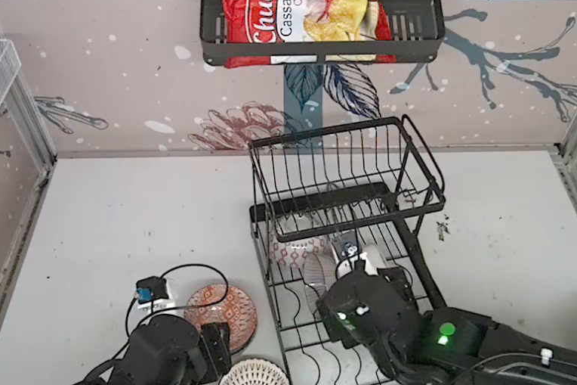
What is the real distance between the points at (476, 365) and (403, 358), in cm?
8.3
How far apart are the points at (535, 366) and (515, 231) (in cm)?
64.8
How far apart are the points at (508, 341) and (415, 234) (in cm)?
43.9
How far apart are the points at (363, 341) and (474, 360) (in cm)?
12.1
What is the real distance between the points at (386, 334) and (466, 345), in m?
0.079
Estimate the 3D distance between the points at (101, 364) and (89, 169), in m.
0.737
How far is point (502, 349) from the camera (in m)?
0.523
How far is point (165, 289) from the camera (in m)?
0.701
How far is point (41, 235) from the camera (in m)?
1.108
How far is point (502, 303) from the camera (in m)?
0.995
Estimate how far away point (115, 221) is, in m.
1.121
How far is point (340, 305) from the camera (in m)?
0.580
